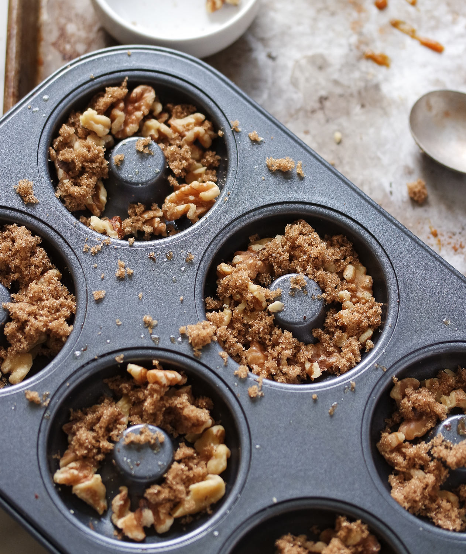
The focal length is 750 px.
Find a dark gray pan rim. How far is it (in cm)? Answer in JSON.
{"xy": [347, 230], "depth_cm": 31.0}
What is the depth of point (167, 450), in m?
0.284
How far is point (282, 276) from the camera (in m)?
0.306
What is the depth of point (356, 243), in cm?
31.2
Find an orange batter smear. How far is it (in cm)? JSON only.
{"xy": [414, 35], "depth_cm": 38.0}
